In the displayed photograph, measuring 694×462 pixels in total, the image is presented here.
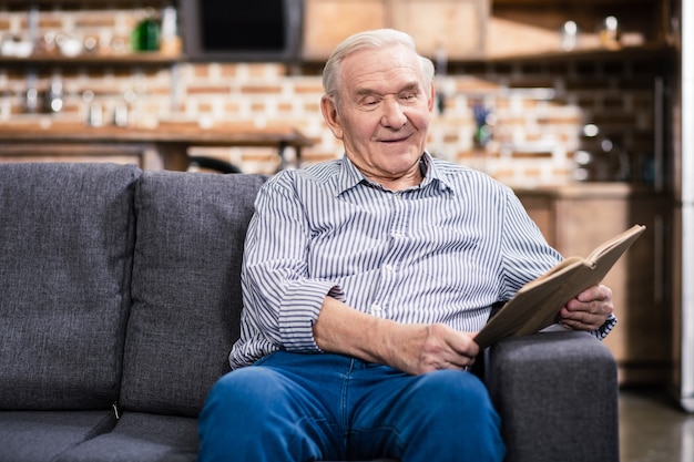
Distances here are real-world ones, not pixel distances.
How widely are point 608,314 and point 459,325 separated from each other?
294 millimetres

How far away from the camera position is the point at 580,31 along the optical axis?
4777mm

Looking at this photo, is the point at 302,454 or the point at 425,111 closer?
the point at 302,454

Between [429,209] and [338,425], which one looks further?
[429,209]

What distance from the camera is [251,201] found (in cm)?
196

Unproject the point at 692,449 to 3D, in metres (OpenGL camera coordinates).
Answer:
(1.20, -0.76, -2.96)

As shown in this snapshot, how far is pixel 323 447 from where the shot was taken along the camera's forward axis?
1.50 metres

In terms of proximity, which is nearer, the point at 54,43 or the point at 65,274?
the point at 65,274

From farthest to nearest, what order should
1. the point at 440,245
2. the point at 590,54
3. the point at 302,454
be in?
the point at 590,54 → the point at 440,245 → the point at 302,454

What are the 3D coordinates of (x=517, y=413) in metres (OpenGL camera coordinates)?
(0.28, -0.30, -1.41)

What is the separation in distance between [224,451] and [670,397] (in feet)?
9.56

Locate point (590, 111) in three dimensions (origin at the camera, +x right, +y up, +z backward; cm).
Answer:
(137, 68, -479)

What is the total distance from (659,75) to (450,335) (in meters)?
3.57

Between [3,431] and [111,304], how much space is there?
0.36 meters

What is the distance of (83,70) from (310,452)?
421 centimetres

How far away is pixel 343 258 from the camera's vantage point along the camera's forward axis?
176cm

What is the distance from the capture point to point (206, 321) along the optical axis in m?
1.87

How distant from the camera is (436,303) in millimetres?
1734

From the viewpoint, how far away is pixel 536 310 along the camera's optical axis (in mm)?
1524

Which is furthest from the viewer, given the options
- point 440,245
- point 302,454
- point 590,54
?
point 590,54

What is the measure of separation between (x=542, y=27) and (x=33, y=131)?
2.80 m

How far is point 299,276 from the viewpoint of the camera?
170 centimetres

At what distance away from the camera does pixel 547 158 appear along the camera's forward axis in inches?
190
